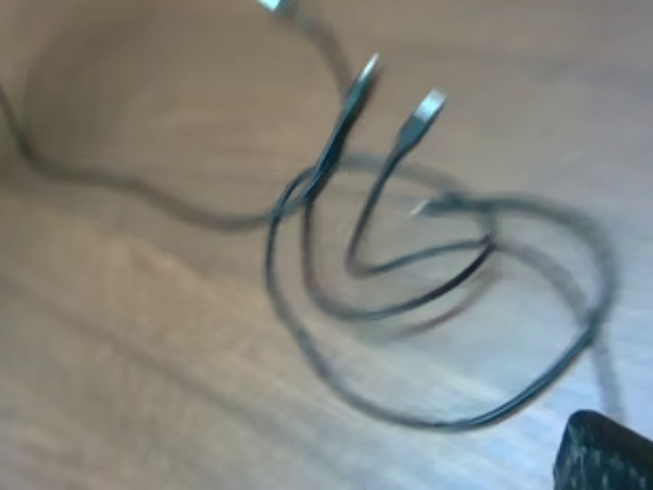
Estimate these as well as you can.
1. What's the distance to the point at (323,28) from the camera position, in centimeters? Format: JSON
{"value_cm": 54.5}
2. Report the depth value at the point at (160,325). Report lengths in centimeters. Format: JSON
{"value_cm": 51.6}
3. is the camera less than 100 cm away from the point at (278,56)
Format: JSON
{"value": true}
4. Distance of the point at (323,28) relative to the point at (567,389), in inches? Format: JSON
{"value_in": 12.4}
